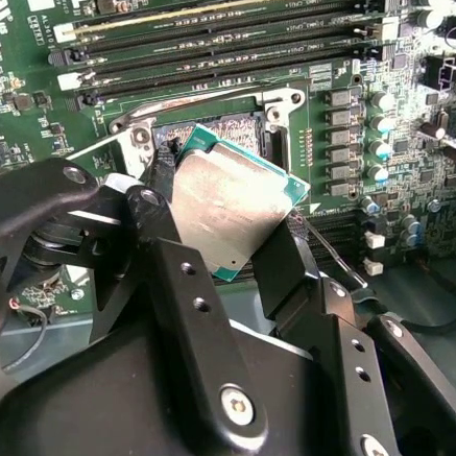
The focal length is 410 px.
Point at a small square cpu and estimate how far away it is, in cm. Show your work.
Position in the image: (233, 201)
Edge pixels: (173, 179), (269, 234)
Apparent span = √((269 − 173)² + (234 − 179)²) = 111 px
Actual span ≈ 4.0 cm
Distance = focal length × actual span ÷ apparent span = 410 × 4.0 ÷ 111 = 14.8 cm
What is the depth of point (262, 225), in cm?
14.8
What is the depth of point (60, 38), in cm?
17.8
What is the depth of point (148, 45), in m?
0.196
